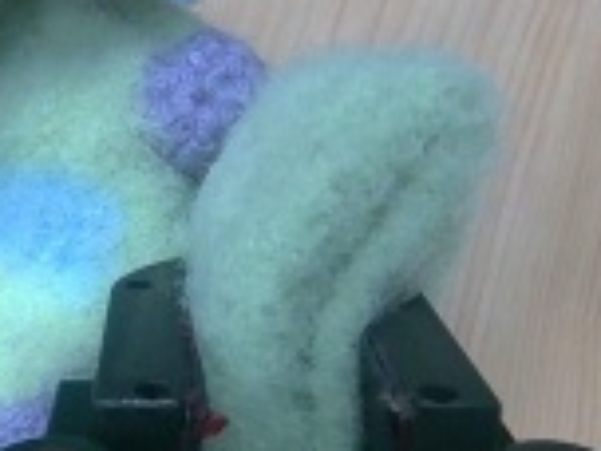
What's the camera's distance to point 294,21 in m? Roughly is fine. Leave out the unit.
0.34
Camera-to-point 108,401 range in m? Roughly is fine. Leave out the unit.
0.07
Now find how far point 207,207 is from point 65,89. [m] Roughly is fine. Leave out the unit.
0.03
